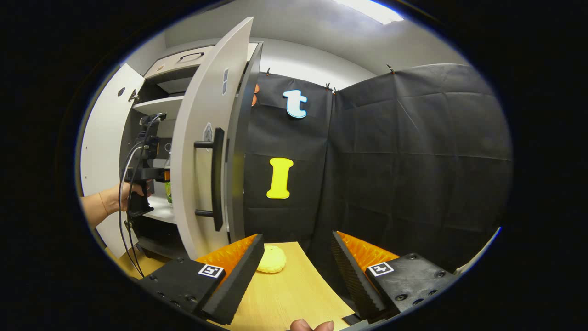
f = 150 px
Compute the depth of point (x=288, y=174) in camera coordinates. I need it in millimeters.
Around 1049 mm.

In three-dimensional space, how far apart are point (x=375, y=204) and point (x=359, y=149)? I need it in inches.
15.9 in

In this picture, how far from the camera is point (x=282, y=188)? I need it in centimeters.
I'd say 103.5 cm.

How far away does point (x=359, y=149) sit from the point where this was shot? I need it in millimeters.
Looks like 887 mm.

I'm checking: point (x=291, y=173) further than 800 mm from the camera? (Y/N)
Y

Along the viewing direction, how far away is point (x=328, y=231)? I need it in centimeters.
Its depth is about 103.8 cm.

